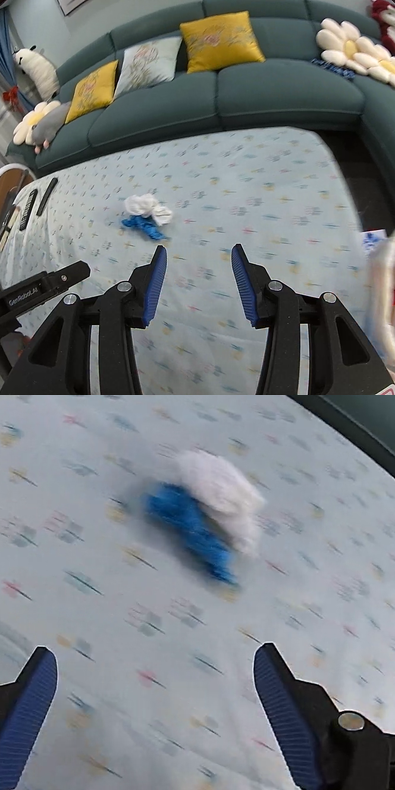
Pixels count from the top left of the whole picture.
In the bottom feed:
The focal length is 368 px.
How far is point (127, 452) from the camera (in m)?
0.275
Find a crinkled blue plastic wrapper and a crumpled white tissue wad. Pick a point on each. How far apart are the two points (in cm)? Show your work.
Crinkled blue plastic wrapper: at (193, 531), depth ≈ 25.2 cm
Crumpled white tissue wad: at (219, 490), depth ≈ 23.0 cm
Offset across the image ≈ 3.0 cm
Depth offset = 25.2 - 23.0 = 2.2 cm
Total distance = sqrt(offset across the image^2 + depth offset^2) = sqrt(3.0^2 + 2.2^2) = 3.7 cm
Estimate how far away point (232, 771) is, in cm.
21.3
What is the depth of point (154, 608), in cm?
23.8
